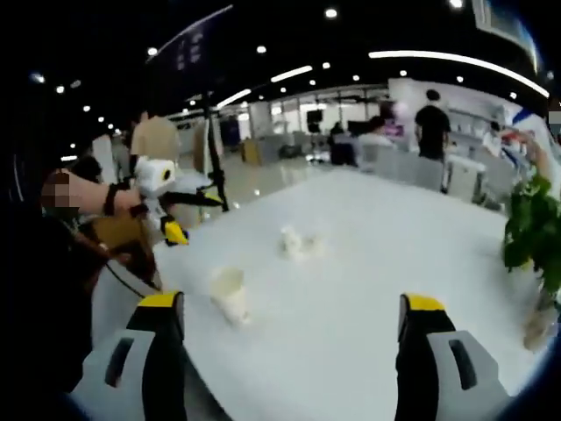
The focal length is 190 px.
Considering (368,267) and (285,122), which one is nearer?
(368,267)

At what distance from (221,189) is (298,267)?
23.94 inches

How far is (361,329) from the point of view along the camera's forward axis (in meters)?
0.27

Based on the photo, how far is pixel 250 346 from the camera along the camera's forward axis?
0.858 feet

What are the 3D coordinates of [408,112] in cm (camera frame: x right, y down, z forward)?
(194.9, -167.6, 229.7)

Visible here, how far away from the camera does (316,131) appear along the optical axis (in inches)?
187.00

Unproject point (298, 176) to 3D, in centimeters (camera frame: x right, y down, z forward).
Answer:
(17.9, -82.8, 411.5)

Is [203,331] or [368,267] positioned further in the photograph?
[368,267]

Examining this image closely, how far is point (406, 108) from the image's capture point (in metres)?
2.27

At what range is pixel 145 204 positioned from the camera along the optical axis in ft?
0.94

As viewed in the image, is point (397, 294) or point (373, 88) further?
point (373, 88)

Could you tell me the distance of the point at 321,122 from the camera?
4.43m

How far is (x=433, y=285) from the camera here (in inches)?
12.63

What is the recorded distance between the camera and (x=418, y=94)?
10.294 feet

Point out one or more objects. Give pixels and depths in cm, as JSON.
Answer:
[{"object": "single cup", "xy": [230, 294], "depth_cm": 26.9}]

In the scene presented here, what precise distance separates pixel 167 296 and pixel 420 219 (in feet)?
2.48

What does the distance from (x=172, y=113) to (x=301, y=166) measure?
14.569ft

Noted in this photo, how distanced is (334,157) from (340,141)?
1.542ft
